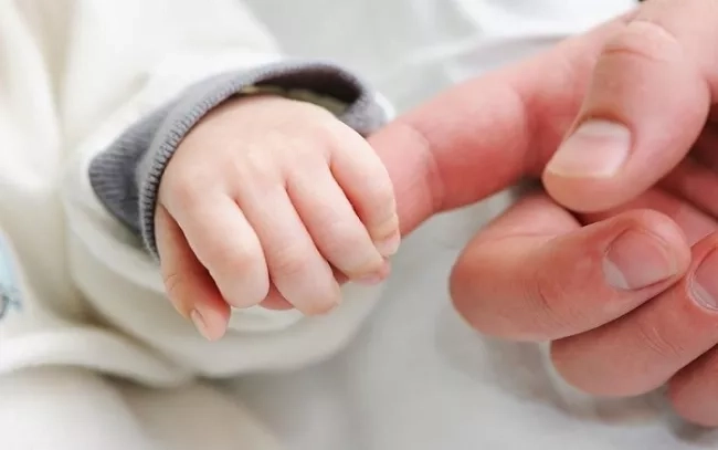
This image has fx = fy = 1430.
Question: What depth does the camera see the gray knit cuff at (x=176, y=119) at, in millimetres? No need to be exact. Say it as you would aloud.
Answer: Two hundred seventy-one millimetres.

